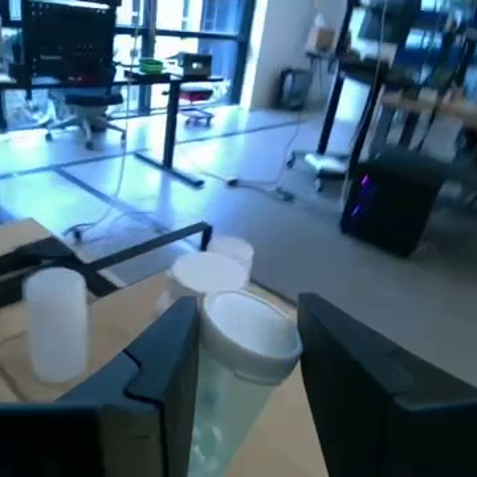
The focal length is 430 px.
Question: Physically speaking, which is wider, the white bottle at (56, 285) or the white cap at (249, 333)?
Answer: white bottle

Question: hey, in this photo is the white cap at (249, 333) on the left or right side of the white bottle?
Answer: right

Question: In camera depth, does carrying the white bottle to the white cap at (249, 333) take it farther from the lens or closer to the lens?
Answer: closer

